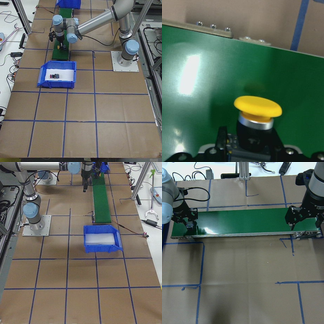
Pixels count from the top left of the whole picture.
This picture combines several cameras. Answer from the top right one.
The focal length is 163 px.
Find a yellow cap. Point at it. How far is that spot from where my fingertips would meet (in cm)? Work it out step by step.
Where the fingertips would meet: at (249, 136), depth ≈ 16.0 cm
Yellow cap: at (258, 106), depth ≈ 13.8 cm
Ahead = object depth − fingertip depth = 13.8 − 16.0 = -2.2 cm
Right of the fingertips ≈ 0.6 cm
Down from the fingertips ≈ -3.4 cm
Total distance = √(ahead² + right² + down²) = √((-2.2)² + 0.6² + (-3.4)²) = 4.1 cm
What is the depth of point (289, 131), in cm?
17.4
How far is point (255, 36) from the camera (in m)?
0.227
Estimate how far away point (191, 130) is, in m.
0.173
